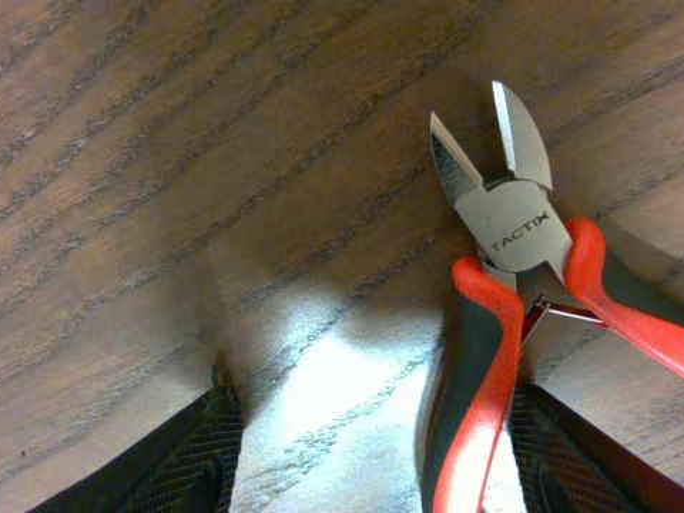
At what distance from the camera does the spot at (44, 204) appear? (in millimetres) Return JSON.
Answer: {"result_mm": 87}
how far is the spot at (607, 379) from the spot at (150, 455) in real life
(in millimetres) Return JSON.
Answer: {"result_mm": 85}
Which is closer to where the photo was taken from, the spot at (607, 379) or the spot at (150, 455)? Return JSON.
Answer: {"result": "spot at (150, 455)"}
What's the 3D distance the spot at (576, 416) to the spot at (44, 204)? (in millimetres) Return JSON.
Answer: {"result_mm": 102}
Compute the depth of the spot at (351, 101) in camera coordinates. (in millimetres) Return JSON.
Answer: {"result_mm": 77}
